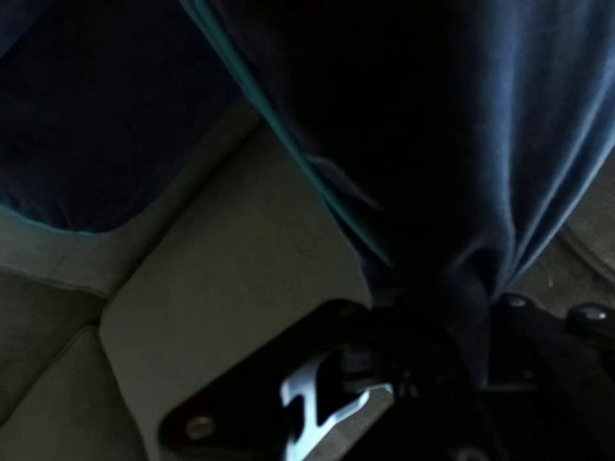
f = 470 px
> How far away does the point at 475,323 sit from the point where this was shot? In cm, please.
10.8 centimeters
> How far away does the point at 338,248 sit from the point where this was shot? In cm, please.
48.1 centimeters
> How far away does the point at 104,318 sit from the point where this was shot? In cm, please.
76.3 centimeters
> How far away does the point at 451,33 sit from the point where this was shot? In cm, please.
9.3 centimeters
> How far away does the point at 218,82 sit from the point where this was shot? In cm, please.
45.8 centimeters
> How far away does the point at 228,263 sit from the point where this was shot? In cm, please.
57.7 centimeters
